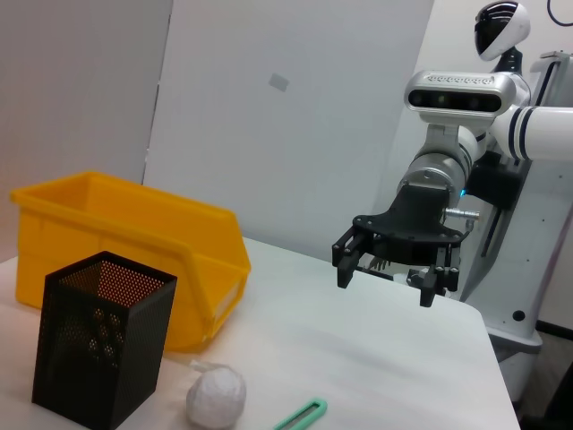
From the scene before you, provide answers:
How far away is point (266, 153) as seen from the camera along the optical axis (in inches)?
36.13

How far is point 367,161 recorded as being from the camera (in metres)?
0.90

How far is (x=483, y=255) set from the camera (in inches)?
84.09

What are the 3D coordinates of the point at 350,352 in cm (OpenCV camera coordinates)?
(8.0, 15.4, 62.4)

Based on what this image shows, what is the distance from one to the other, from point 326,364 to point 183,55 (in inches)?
22.05

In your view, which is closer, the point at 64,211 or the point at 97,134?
the point at 64,211

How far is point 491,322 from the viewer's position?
7.135 feet

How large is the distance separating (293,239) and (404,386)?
1.337 feet

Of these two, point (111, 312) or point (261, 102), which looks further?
point (261, 102)

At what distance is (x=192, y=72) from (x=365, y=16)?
290 millimetres

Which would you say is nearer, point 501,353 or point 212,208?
point 212,208

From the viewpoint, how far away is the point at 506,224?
208.1 centimetres

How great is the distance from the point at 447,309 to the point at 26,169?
23.80 inches

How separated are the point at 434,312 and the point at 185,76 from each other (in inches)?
21.29

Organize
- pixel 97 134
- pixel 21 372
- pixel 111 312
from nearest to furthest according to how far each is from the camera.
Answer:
pixel 111 312 < pixel 21 372 < pixel 97 134

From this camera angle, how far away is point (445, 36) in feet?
8.44

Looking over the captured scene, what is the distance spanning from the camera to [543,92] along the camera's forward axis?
1964mm

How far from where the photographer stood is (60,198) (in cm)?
58.2

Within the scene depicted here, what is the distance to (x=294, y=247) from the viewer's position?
952mm

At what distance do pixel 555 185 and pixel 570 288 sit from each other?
46.00 inches

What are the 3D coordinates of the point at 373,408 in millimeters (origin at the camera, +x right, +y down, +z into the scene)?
(90, 185, 529)

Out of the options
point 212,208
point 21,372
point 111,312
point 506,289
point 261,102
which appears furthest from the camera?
point 506,289

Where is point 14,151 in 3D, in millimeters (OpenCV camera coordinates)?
(-289, -71, 599)
